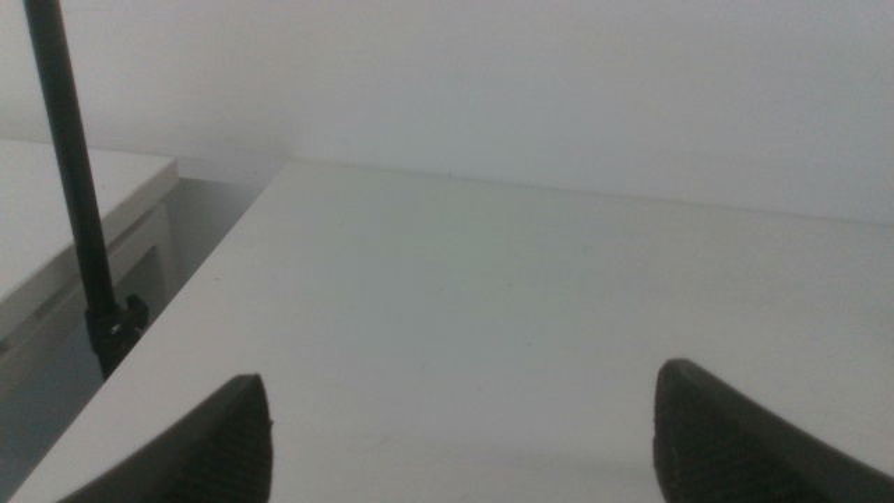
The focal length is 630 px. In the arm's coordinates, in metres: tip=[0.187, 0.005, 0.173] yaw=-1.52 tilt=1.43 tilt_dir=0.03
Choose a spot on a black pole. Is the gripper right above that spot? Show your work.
Black pole: at (116, 323)
Spot straight below the gripper: below the picture
Gap right in the picture ≈ -0.220 m
Gap up in the picture ≈ 0.290 m
Picture right, in the arm's axes = (cos(yaw), sin(yaw)) = (cos(-1.52), sin(-1.52)) = (0.051, -0.999)
Picture up, in the arm's axes = (-sin(yaw), cos(yaw)) = (0.999, 0.051)
Move = gap right × picture right + gap up × picture up = -0.220 × (0.051, -0.999) + 0.290 × (0.999, 0.051) = (0.278, 0.235) m
Goal = tip + move = (0.187, 0.005) + (0.278, 0.235) = (0.465, 0.240) m
Length of the move = √(0.278² + 0.235²) = 0.364 m
Lined up (within 0.02 m)? 0.364 ≥ 0.02, so no
